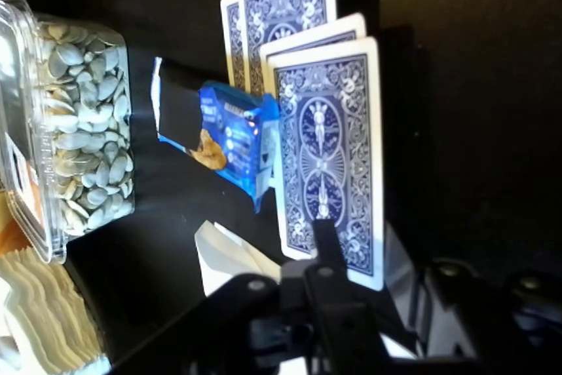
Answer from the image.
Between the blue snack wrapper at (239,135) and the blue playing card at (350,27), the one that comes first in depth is the blue playing card.
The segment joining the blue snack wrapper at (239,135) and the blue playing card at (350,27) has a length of 7.7 centimetres.
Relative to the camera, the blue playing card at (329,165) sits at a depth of 19.3 centimetres.
